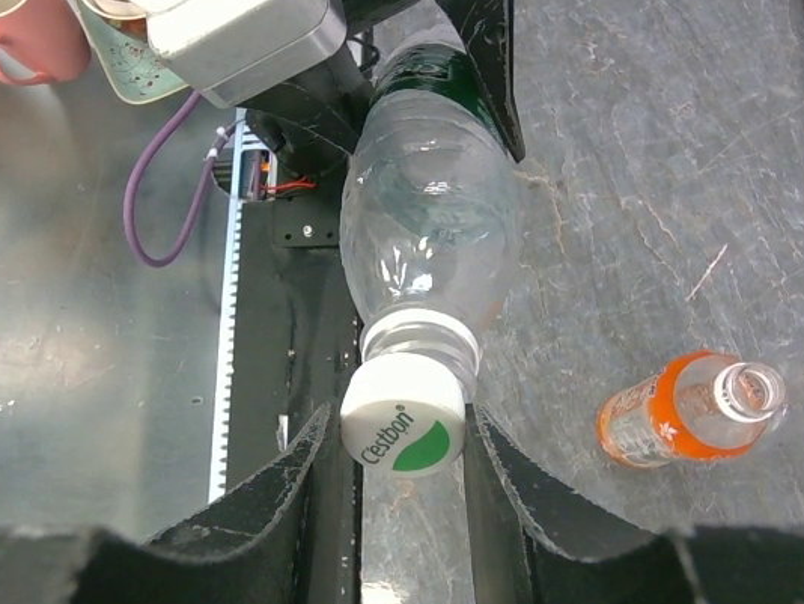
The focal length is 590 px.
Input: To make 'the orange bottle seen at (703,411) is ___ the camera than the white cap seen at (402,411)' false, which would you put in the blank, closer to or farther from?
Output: closer to
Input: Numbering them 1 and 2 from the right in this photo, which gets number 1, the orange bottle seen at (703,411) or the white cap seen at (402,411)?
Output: the orange bottle
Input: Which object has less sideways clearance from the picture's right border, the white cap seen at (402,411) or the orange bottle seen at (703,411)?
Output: the orange bottle
